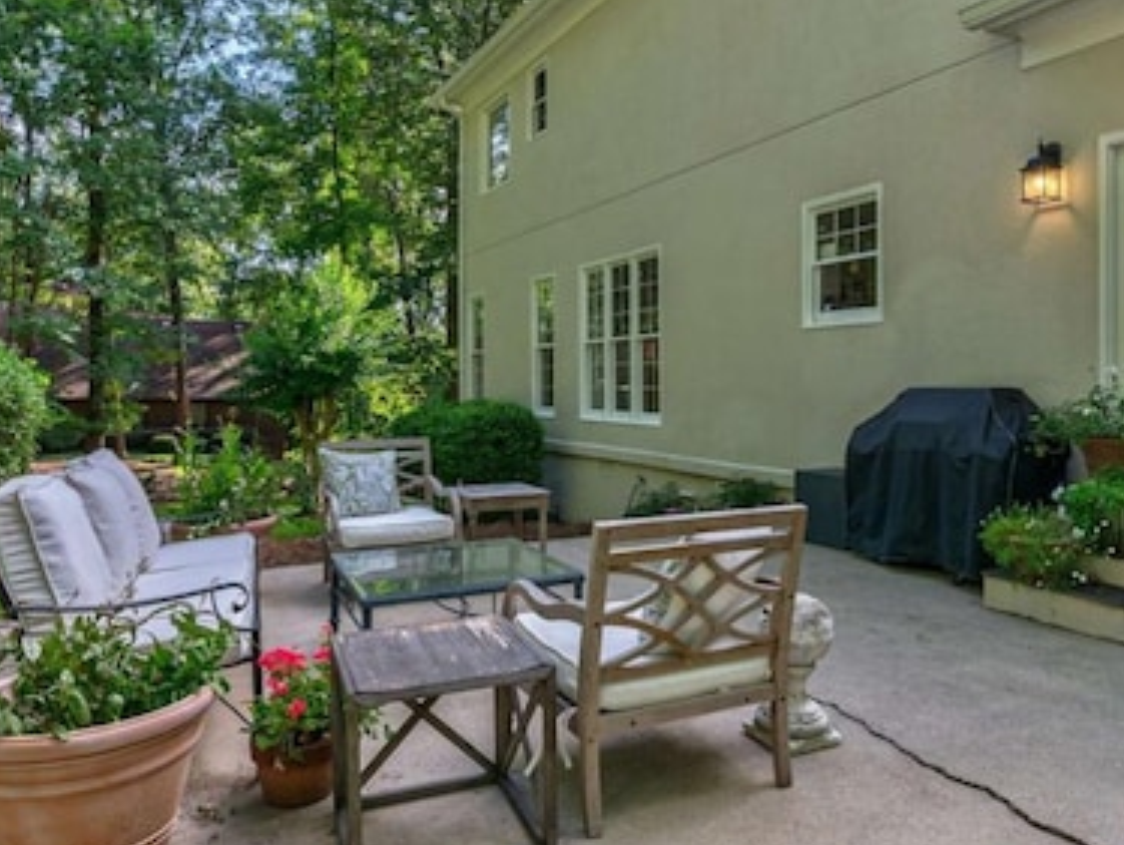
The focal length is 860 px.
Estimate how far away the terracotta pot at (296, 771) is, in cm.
285.7
